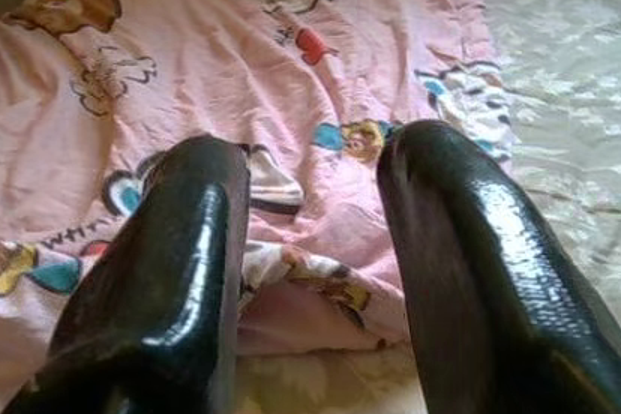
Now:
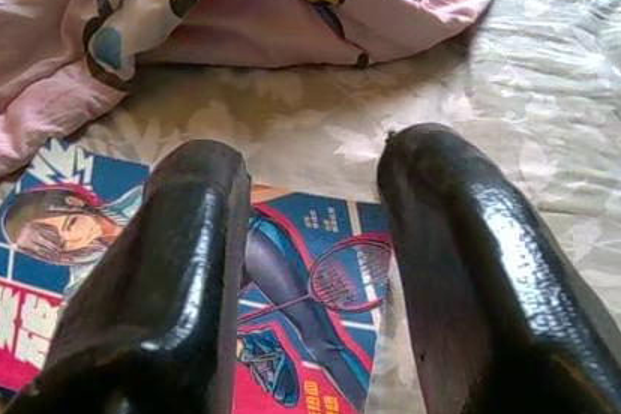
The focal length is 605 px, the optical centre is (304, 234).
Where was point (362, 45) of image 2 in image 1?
[380, 335]
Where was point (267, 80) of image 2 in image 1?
[293, 370]
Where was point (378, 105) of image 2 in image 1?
[395, 396]
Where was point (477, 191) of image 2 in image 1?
on the gripper
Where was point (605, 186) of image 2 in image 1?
out of view
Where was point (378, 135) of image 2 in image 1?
out of view
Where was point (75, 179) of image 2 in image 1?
out of view
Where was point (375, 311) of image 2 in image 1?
out of view
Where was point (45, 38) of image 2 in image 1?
hidden
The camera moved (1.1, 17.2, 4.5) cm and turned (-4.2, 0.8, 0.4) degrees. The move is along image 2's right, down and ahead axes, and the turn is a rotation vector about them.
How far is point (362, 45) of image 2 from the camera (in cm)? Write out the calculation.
In image 1: (380, 335)
Lens distortion: small
Corrected for the turn = (380, 335) rotated by (4.2, -0.8, -0.4) degrees = (371, 289)
Disparity in y = 289 − 45 = 244 px
Pixels from centre = 289 − 234 = 55 px
Depth = (focal length × move down − pixels from centre × move ahead) ÷ disparity = (605 × 17.2 − 55 × 4.5) ÷ 244 = (10406 − 247.5) ÷ 244 = 10158.5 ÷ 244 = 41.6 cm
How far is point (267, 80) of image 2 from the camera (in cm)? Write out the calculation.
In image 1: (293, 370)
Lens distortion: small
Corrected for the turn = (293, 370) rotated by (4.2, -0.8, -0.4) degrees = (286, 324)
Disparity in y = 324 − 80 = 244 px
Pixels from centre = 324 − 234 = 90 px
Depth = (focal length × move down − pixels from centre × move ahead) ÷ disparity = (605 × 17.2 − 90 × 4.5) ÷ 244 = (10406 − 405) ÷ 244 = 10001 ÷ 244 = 41.0 cm
